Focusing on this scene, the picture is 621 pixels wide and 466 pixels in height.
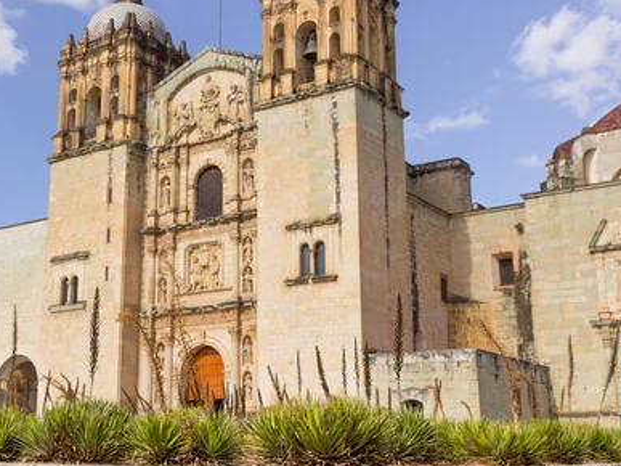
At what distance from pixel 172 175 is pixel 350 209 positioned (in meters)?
7.74

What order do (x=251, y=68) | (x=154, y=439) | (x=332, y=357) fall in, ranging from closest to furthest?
(x=154, y=439), (x=332, y=357), (x=251, y=68)

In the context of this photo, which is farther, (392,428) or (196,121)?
(196,121)

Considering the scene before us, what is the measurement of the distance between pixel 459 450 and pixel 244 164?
18.0m

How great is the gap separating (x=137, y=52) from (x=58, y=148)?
450cm

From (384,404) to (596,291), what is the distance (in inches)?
280

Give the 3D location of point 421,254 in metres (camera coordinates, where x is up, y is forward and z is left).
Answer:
(-0.65, 27.64, -3.36)

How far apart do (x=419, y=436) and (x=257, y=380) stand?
52.2ft

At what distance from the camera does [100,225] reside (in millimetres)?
29585

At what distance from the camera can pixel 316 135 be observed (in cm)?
2561

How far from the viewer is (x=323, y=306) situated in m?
24.3

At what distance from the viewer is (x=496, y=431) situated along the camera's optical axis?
37.8 feet

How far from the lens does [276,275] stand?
25440 millimetres

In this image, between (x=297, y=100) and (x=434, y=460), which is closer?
(x=434, y=460)

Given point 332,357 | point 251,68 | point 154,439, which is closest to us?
point 154,439

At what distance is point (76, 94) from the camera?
3223 centimetres

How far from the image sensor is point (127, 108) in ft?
100

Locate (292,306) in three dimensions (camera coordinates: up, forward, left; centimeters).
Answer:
(-202, 2486, 50)

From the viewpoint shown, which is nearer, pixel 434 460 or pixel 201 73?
pixel 434 460

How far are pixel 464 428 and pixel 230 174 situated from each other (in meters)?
17.7

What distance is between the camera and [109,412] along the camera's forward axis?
35.9 ft

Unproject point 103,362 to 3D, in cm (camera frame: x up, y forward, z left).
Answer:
(-413, 2825, 661)

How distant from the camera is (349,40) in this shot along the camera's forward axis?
26097mm
